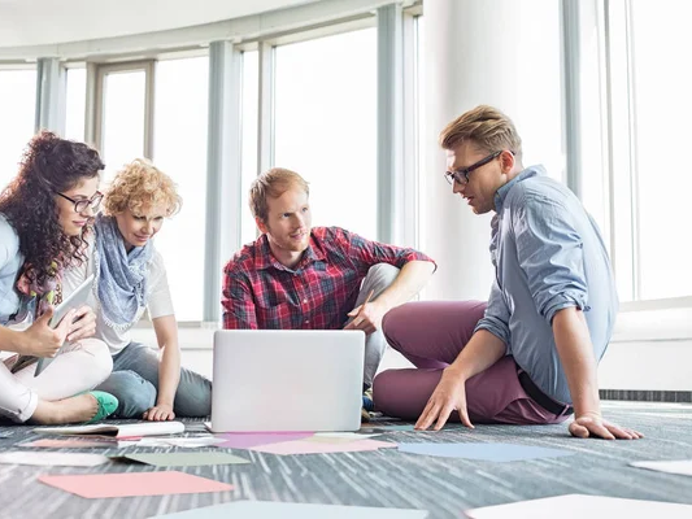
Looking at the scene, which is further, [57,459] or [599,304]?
[599,304]

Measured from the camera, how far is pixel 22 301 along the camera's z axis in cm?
202

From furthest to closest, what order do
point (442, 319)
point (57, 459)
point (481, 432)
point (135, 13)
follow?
1. point (135, 13)
2. point (442, 319)
3. point (481, 432)
4. point (57, 459)

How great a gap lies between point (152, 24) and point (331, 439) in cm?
411

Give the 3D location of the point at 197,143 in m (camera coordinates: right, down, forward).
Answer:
(-0.92, -0.72, 5.22)

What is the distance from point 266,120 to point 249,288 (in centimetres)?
278

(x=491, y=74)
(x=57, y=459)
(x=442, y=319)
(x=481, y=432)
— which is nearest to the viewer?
(x=57, y=459)

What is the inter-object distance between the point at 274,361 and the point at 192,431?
0.79 ft

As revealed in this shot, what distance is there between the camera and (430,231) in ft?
11.7

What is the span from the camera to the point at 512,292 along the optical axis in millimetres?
1788

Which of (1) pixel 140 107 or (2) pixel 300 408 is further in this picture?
(1) pixel 140 107

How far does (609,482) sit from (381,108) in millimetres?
3786

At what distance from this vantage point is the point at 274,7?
191 inches

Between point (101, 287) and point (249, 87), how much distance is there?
314cm

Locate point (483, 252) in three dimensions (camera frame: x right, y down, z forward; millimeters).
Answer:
(563, -29, 3435)

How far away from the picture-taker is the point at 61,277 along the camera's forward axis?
214cm

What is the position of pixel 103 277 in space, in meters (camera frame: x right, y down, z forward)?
(-0.65, 0.05, 2.25)

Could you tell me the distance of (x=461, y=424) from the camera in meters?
1.91

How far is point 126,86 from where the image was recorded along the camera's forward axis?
5.39 metres

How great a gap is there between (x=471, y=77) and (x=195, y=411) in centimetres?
185

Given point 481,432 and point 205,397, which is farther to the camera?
point 205,397

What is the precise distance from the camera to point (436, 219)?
3548mm

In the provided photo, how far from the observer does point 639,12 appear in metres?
3.84
